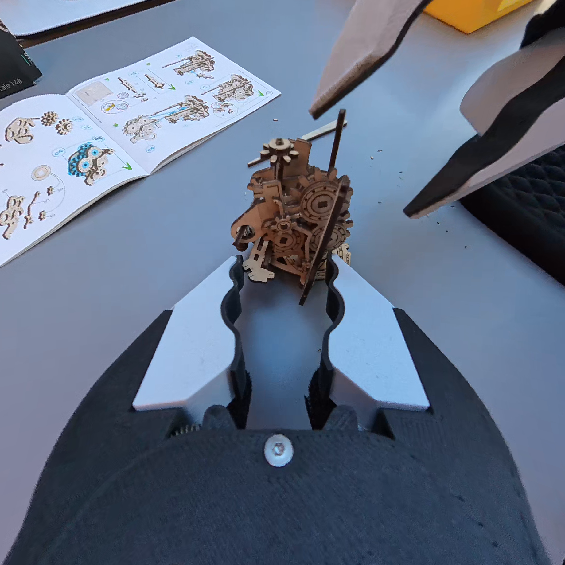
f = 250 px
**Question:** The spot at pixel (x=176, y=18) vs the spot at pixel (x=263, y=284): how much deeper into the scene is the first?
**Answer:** Estimated 0.126 m.

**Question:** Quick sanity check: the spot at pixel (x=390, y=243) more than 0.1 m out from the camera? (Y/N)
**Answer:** Y.

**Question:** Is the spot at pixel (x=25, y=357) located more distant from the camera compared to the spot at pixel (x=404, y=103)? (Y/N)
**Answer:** N.

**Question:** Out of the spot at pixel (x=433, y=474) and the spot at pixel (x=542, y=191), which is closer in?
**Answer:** It looks like the spot at pixel (x=433, y=474) is nearer.

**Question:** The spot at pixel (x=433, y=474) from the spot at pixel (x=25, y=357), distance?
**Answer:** They're about 0.208 m apart.

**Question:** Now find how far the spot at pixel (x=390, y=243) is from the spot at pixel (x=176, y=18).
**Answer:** The distance is about 0.374 m.

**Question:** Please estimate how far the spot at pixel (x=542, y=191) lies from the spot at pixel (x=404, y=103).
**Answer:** It comes to 0.147 m.

